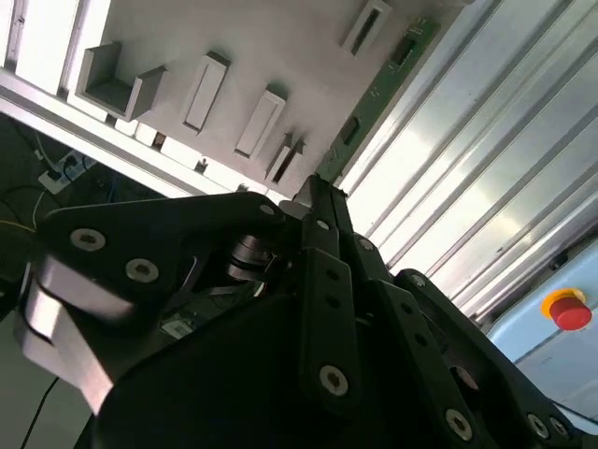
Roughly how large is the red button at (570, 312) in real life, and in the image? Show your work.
Physical size ≈ 2.8 cm
Edge pixels: (558, 325), (582, 302)
Size in pixels = √((582 - 558)² + (325 - 302)²) = 33 px
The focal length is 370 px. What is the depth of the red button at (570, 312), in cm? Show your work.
Distance from the camera = focal length · physical size / size in pixels = 370 · 2.8 / 33 = 31.4 cm
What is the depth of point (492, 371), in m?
0.095
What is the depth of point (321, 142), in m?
0.294
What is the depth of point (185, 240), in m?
0.090
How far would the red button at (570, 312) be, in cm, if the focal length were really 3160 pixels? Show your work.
Distance from the camera = focal length · physical size / size in pixels = 3160 · 2.8 / 33 = 268.1 cm
